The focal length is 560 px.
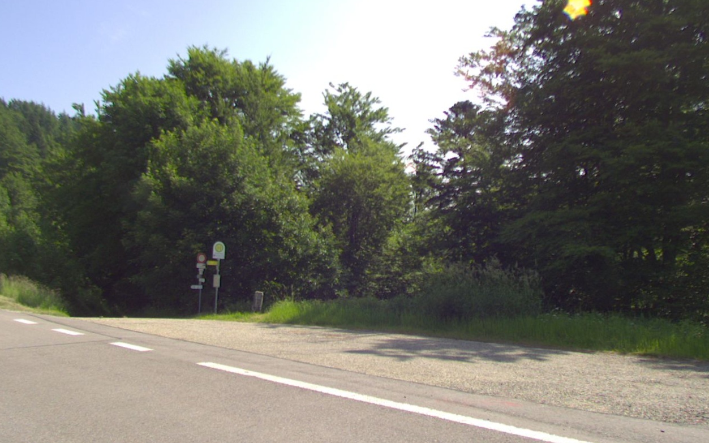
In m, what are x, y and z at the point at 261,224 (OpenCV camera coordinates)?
(-3.92, 0.12, 23.74)

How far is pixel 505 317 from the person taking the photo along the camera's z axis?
16.1 metres

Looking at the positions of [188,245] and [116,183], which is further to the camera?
[116,183]

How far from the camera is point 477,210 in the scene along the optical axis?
108ft

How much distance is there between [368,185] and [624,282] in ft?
50.7

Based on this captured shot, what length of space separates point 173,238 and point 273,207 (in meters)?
4.54

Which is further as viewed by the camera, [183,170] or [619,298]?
[183,170]

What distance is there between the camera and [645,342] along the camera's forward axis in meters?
13.6

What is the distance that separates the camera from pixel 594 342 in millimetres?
14033

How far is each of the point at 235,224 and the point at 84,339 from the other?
12935 millimetres

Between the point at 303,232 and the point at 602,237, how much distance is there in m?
11.8

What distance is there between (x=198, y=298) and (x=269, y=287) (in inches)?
126

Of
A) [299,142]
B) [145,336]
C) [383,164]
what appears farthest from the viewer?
[299,142]

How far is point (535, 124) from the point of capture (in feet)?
83.5

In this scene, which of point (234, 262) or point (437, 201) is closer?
point (234, 262)

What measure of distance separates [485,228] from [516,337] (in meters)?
22.3

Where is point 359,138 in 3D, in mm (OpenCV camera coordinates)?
(345, -5684, 40109)

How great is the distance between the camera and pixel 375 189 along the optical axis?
3290cm

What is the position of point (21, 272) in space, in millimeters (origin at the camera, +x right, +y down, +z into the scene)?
(-19711, 2929, 32844)

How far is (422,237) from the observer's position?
120 feet

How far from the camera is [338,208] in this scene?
32.7 metres

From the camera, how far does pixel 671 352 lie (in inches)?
512

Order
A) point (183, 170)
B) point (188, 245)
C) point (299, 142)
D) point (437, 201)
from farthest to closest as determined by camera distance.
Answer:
1. point (437, 201)
2. point (299, 142)
3. point (183, 170)
4. point (188, 245)
